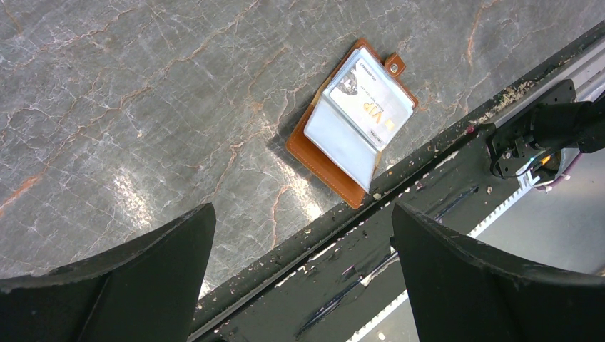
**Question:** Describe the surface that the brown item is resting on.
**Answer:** It is resting on a grey, marble-patterned surface with rusty-coloured veins.

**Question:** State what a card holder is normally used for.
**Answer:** A card holder is normally used for storing and carrying cards.

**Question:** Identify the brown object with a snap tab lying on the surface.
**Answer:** It is an open card holder with a brown cover.

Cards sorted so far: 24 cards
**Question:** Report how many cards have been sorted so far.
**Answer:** 24 cards have been sorted so far.

**Question:** Let me check the distance from point (258, 267) to the silver VIP card at (374, 107). [cm] Reply in plain English.
**Answer:** The distance is about 21.0 cm.

